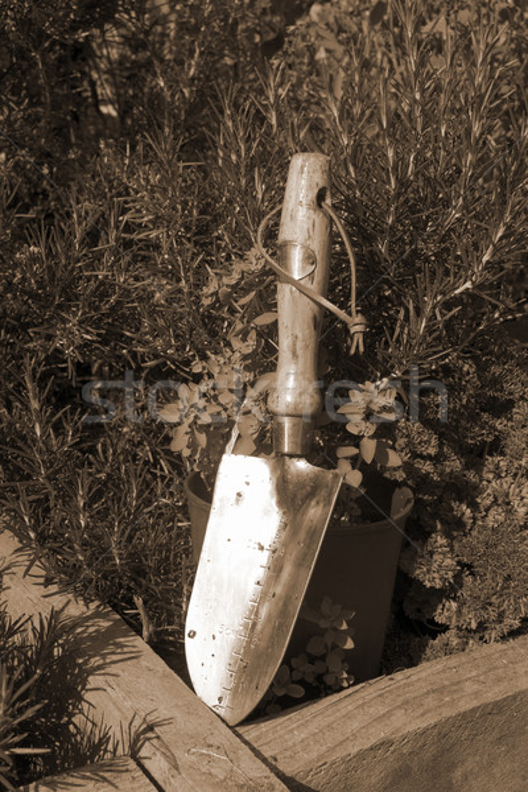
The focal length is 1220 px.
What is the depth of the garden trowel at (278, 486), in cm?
67.4
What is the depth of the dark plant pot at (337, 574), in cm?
72.3
